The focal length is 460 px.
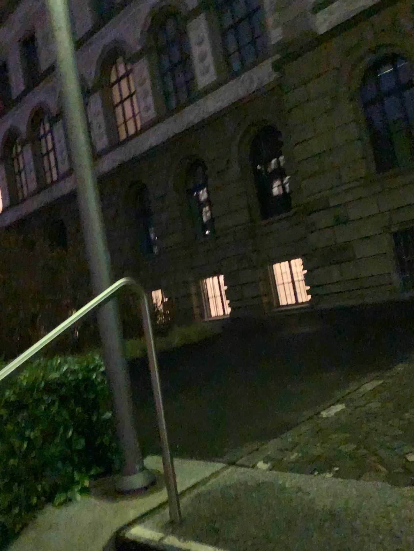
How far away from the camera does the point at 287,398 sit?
3.56m

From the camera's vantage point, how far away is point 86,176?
2318 mm

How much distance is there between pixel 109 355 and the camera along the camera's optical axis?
2.30 m

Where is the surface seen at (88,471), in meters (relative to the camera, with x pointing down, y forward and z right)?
(1.09, 2.47, -0.63)

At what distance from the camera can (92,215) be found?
7.69ft

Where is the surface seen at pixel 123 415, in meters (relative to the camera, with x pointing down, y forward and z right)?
(0.74, 2.34, -0.42)

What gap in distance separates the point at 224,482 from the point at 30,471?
95 centimetres

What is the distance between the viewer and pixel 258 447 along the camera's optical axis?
99.7 inches

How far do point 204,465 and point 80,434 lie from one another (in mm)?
693

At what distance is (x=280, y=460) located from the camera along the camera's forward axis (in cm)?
227

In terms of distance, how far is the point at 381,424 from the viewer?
249 cm

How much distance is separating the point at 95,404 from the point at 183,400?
1.85 m

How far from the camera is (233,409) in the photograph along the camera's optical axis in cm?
359

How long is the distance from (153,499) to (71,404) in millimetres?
717

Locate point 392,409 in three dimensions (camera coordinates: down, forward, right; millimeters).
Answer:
(824, 2711, 1101)

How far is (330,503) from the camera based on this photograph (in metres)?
1.75
